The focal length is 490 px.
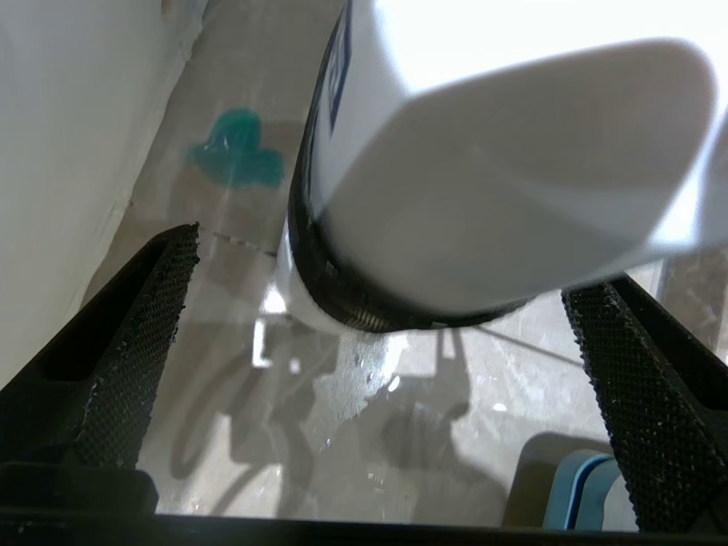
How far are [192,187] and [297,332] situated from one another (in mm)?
87

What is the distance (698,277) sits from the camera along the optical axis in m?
0.273

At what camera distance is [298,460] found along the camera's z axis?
0.234 m

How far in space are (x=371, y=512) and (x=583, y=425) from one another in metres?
0.120

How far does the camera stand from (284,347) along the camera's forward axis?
0.780 feet

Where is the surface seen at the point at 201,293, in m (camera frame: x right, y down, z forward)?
(-0.080, 0.010, 0.234)

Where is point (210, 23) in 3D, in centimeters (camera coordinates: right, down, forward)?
(-7.8, -12.6, 24.3)

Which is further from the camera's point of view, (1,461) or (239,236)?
(239,236)

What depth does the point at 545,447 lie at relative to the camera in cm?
26.0

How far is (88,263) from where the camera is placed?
0.713 feet

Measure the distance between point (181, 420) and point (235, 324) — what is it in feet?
0.167

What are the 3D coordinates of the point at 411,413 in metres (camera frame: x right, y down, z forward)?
(0.022, 0.071, 0.249)

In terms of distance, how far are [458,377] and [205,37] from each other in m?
0.214

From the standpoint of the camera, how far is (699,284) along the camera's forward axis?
0.272 m

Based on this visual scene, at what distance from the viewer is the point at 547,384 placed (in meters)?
0.265

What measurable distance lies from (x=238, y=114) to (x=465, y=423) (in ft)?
0.633

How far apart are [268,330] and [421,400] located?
0.085m

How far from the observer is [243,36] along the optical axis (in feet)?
0.803

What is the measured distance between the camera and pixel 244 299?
23.6cm

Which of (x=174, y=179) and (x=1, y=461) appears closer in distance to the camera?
(x=1, y=461)
